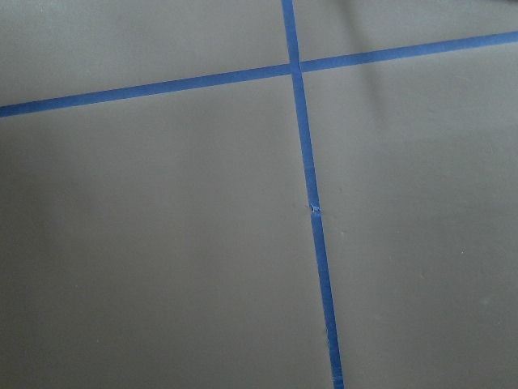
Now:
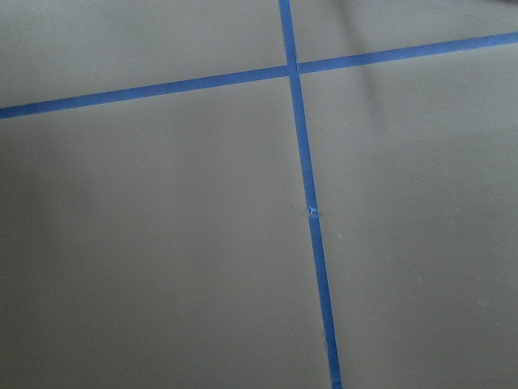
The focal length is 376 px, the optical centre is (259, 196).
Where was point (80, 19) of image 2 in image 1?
[83, 17]
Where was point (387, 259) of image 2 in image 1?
[389, 258]
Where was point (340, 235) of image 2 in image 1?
[342, 233]
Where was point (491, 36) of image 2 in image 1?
[493, 35]
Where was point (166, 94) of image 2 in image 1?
[168, 92]
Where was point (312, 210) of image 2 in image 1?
[315, 208]
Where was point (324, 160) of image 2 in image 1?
[327, 159]
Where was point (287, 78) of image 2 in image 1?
[290, 76]
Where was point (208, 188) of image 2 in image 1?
[210, 186]
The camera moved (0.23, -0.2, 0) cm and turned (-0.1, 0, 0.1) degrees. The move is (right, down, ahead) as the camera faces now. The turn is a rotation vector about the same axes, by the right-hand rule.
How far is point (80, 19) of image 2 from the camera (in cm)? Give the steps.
Same point in image 1: (83, 17)
Lens distortion: small
Without the rotation = (83, 17) rotated by (0.1, 0, -0.1) degrees = (83, 17)
Shift in x = 83 - 80 = 3 px, too small to triangulate
Estimated depth ~ 34.9 cm
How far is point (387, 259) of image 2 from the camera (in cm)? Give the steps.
Same point in image 1: (389, 258)
Lens distortion: small
Without the rotation = (389, 258) rotated by (0.1, 0, -0.1) degrees = (389, 257)
Shift in x = 389 - 387 = 2 px, too small to triangulate
Estimated depth ~ 35.9 cm
